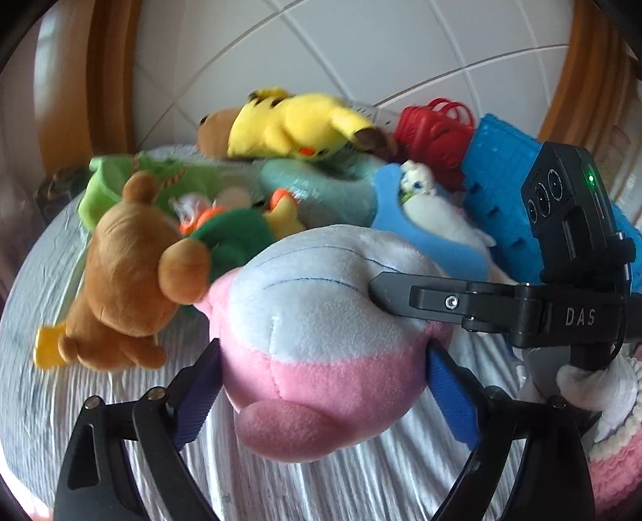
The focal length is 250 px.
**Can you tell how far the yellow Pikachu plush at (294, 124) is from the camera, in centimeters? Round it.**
I'd estimate 37 centimeters.

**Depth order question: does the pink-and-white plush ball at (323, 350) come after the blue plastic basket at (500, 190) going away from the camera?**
No.

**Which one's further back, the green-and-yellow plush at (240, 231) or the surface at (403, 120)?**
The farther one is the surface at (403, 120).

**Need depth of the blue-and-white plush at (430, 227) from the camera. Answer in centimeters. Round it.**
Approximately 35 centimeters.

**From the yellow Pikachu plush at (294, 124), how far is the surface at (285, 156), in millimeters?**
I'd say 77 millimeters.

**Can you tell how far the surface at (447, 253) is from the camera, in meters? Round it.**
Roughly 0.30 meters from the viewpoint.

